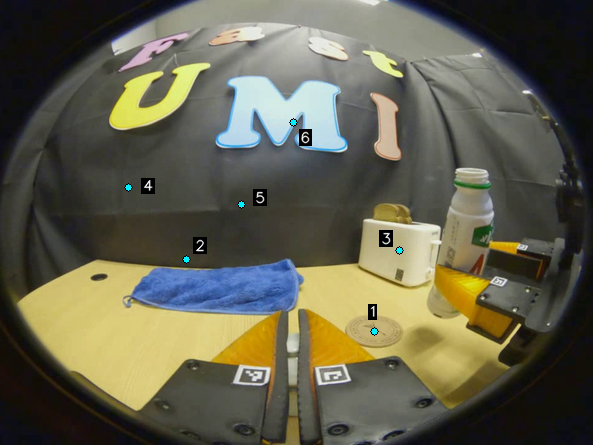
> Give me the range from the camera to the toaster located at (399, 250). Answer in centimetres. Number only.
45.3
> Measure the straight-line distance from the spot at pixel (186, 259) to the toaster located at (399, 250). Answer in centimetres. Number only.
59.1
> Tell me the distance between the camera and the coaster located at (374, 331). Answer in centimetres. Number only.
24.8
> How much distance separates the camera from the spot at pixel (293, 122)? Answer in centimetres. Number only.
55.3
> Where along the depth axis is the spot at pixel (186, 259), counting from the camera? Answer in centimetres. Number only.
51.8
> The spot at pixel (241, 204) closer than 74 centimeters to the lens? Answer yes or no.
Yes.
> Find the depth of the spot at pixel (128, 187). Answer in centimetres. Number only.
42.7
